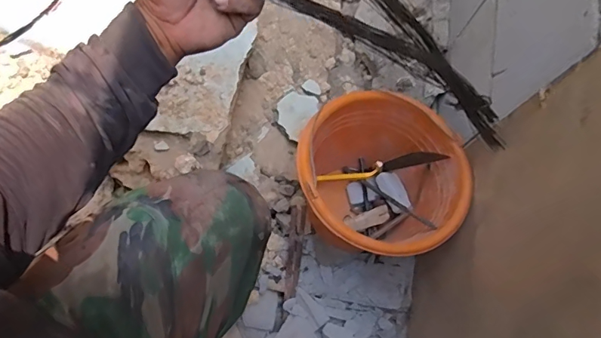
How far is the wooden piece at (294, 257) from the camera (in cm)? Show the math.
Endpoints: (300, 203), (290, 298)
Real size ≈ 17.4 cm
Size in the image = √((300 - 290)² + (298 - 203)²) = 96 px
Focal length ≈ 440 px
Distance = focal length × real size / size in the image = 440 × 17.4 / 96 = 79.7 cm
